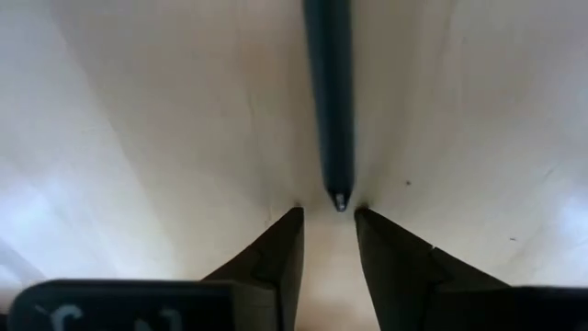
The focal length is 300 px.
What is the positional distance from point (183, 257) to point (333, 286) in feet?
0.226

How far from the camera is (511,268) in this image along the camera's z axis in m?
0.115

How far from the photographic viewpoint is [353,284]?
0.440 feet

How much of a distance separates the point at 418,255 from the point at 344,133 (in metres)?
0.036

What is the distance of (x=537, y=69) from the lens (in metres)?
0.068

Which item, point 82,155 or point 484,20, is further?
point 82,155

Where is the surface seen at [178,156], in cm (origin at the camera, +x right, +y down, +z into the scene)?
(-3.8, -0.4, 9.5)

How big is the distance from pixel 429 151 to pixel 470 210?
3.0cm

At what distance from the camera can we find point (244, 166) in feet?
0.313

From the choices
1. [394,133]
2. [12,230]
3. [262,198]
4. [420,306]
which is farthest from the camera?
[12,230]

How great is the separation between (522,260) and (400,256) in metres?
0.075

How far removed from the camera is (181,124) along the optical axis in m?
0.087

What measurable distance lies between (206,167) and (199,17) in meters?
0.046

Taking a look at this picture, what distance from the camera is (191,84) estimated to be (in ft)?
0.259

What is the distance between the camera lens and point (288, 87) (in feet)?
0.255

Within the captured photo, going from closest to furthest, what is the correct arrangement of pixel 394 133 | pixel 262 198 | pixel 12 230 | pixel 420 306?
pixel 420 306 → pixel 394 133 → pixel 262 198 → pixel 12 230

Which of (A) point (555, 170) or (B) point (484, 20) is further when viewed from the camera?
(A) point (555, 170)

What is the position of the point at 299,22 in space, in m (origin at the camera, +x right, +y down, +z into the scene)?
(0.001, -0.033, 0.068)

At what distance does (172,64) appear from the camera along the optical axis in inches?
2.99

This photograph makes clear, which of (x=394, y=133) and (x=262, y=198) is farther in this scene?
(x=262, y=198)

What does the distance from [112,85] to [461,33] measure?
8.9cm

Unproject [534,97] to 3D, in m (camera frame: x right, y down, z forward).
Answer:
(0.058, -0.017, 0.072)

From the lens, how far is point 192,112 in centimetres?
8.4
